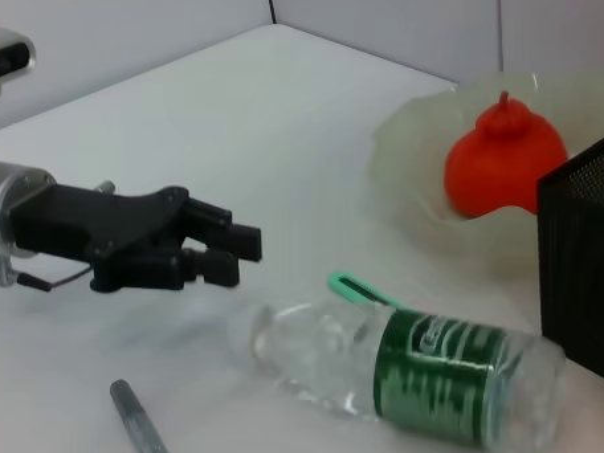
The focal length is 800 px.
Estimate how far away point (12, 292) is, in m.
0.629
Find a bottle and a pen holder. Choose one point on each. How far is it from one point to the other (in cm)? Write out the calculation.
Bottle: at (462, 382), depth ~ 38.6 cm
Pen holder: at (587, 309), depth ~ 41.7 cm
Gap in the image plane ~ 7.9 cm
Depth gap = 41.7 - 38.6 = 3.1 cm
Distance = sqrt(gap in the image plane**2 + depth gap**2) = sqrt(7.9**2 + 3.1**2) = 8.5 cm
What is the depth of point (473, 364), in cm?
38.5
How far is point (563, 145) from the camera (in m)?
0.566
